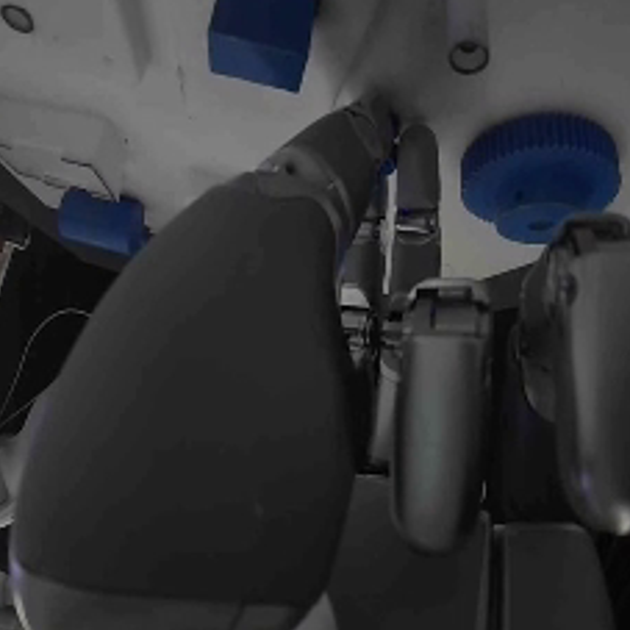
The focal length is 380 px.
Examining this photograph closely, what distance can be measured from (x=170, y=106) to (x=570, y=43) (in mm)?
144

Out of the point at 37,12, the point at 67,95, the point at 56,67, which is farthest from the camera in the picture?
the point at 67,95

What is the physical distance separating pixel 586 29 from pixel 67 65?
164 mm

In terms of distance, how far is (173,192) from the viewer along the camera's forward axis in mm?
228

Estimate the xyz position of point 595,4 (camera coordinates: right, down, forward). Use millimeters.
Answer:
(69, -57, 64)

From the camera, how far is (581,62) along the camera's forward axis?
0.081m

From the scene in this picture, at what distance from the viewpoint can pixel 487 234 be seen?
20.0 centimetres

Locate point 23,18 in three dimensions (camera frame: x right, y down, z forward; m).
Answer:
(-0.093, -0.073, 0.082)

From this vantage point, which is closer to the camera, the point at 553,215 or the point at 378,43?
the point at 378,43

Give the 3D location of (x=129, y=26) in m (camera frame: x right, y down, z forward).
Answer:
(-0.056, -0.068, 0.090)

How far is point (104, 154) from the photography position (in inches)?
6.24

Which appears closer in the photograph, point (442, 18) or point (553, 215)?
point (442, 18)

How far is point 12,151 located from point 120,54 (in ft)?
0.342

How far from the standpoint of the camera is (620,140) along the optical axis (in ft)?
0.337

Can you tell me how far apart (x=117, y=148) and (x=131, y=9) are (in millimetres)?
97

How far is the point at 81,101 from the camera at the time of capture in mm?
141

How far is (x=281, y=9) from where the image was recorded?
0.069 meters

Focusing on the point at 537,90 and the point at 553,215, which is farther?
the point at 553,215

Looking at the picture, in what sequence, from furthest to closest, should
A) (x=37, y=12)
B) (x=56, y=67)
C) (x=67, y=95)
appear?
(x=67, y=95), (x=56, y=67), (x=37, y=12)

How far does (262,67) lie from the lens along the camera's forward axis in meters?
0.074

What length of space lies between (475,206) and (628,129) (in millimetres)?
64

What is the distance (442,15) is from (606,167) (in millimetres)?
73

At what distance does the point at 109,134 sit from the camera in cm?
15.9
